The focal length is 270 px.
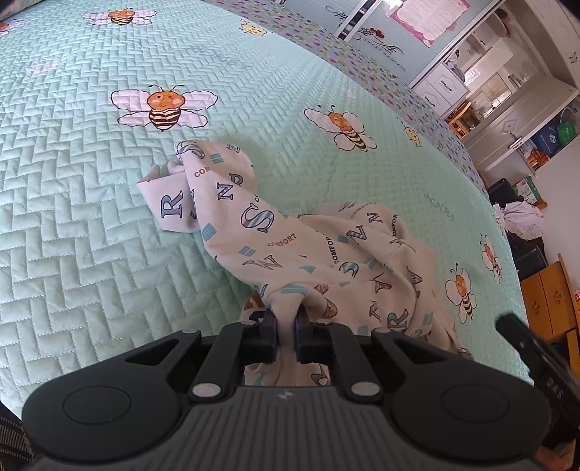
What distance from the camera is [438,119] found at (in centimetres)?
119.0

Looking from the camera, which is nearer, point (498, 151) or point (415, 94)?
point (415, 94)

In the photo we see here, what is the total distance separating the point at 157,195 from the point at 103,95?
0.202 metres

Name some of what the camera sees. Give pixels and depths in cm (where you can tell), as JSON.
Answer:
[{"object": "orange wooden cabinet", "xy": [551, 297]}, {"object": "mint bee-patterned bedspread", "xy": [91, 217], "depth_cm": 18.4}]

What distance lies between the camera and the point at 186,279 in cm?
20.5

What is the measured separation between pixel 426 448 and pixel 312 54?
2.917ft

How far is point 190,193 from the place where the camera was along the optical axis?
208 millimetres

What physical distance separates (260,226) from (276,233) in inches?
0.51

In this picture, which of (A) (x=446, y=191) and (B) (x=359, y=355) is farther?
(A) (x=446, y=191)

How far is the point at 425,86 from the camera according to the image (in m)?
1.805

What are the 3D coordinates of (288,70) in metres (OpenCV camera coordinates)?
(0.008, -0.395, 0.513)

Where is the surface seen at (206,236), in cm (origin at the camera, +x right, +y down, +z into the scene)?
(-5.7, -0.7, 18.8)

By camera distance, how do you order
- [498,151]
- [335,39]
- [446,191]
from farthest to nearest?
[498,151] > [335,39] > [446,191]

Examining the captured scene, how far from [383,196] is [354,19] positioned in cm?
211.3

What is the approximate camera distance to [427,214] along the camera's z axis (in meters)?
0.494

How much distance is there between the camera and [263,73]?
17.61 inches

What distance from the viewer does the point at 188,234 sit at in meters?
0.225

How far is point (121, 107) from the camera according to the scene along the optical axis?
0.251m
